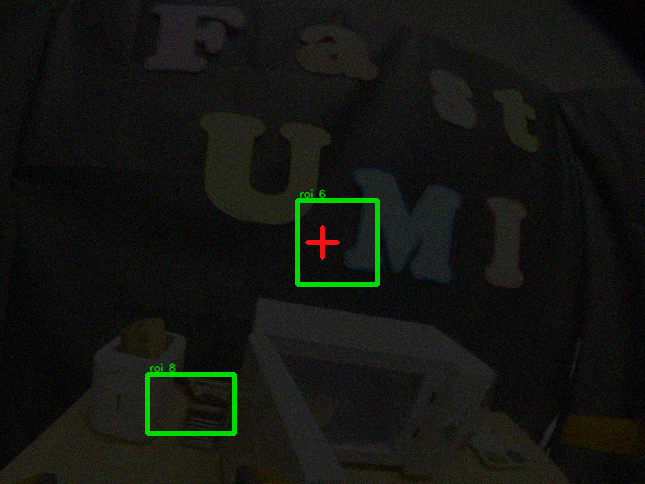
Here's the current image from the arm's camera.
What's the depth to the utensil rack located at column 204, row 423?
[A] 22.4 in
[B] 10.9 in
A

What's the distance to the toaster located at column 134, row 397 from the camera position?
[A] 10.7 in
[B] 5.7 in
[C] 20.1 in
C

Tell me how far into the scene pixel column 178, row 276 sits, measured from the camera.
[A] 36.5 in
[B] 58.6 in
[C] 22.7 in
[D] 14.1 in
A

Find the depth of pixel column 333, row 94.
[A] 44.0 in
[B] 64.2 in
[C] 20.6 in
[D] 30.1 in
A

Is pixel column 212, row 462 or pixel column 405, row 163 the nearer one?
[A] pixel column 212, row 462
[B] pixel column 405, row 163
A

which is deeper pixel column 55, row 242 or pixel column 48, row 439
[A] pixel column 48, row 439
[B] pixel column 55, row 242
B

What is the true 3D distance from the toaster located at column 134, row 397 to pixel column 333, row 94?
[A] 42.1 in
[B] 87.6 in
A

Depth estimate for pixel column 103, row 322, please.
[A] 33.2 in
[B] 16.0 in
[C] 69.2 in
A

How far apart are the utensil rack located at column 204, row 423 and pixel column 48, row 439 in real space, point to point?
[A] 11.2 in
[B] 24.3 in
A

